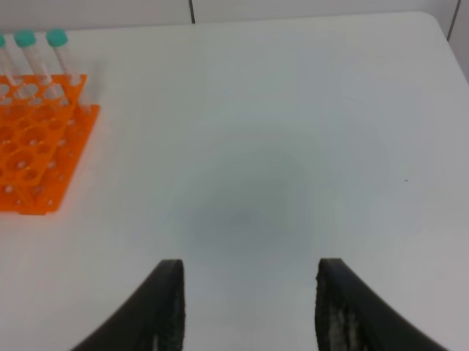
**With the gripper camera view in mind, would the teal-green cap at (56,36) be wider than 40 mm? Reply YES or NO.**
NO.

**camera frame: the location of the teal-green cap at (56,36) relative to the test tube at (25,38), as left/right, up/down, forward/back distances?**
Right by 33 mm, up by 1 mm and back by 3 mm.

